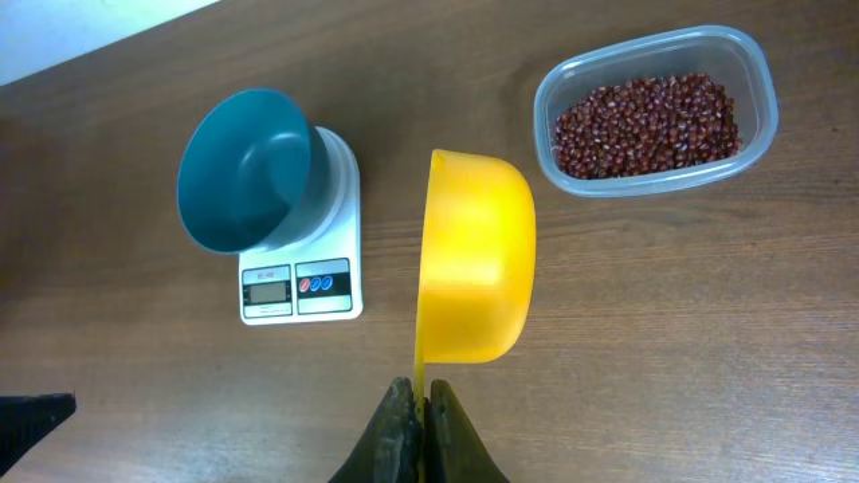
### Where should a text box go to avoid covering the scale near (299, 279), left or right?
Right

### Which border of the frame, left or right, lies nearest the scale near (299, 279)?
Left

